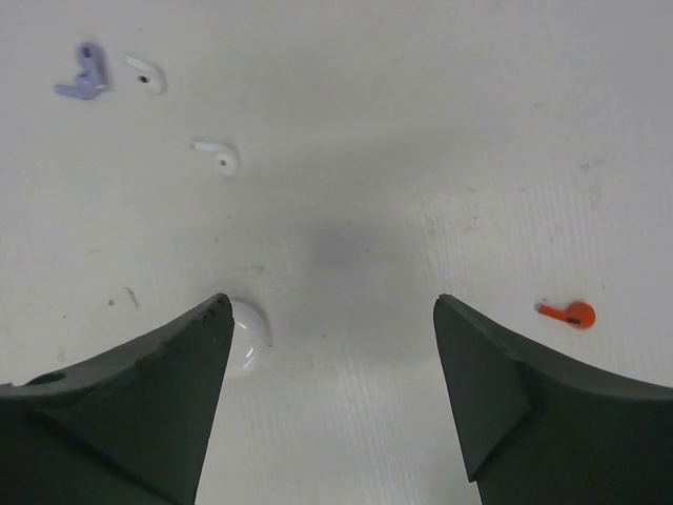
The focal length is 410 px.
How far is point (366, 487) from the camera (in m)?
0.273
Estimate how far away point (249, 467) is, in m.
0.277
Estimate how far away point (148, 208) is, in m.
0.268
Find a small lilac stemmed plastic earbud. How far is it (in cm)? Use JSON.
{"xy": [89, 83], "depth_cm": 25.5}
